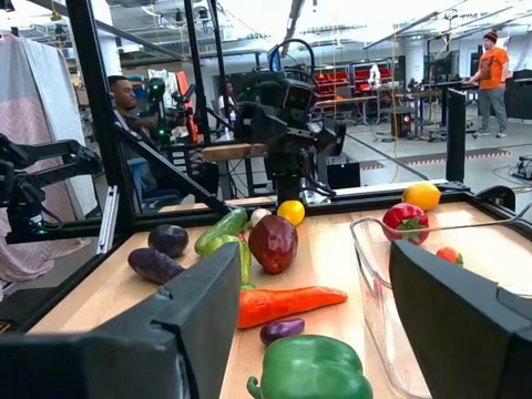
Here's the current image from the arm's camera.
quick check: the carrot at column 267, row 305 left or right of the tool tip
Going by the photo, left.

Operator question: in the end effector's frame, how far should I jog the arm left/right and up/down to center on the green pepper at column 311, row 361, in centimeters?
It's 1.3 cm to the right and 13.8 cm down in the gripper's frame.

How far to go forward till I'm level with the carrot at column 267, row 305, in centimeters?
About 24.1 cm, forward only.

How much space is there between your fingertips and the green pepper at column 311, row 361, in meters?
It's 0.169 m.

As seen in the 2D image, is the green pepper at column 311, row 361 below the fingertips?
Yes.

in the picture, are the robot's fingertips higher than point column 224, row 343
Yes.

